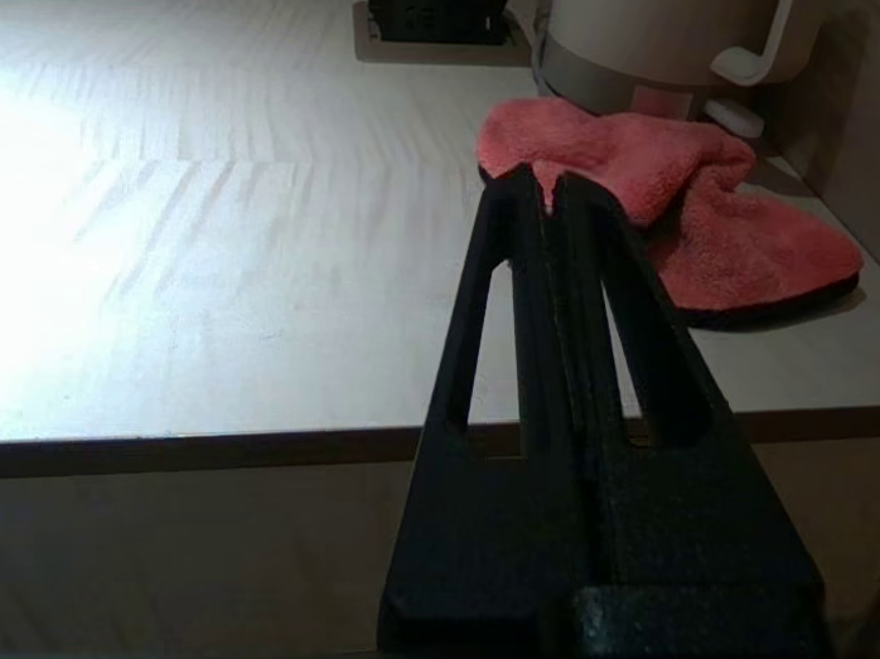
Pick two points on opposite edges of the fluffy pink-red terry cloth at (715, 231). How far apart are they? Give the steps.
Physical span ≈ 19.1 cm
Edge pixels: (534, 98), (815, 305)
Apparent span = √((815 - 534)² + (305 - 98)²) = 349 px
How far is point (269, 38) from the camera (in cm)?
61.0
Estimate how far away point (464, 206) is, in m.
0.447
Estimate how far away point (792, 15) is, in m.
0.429
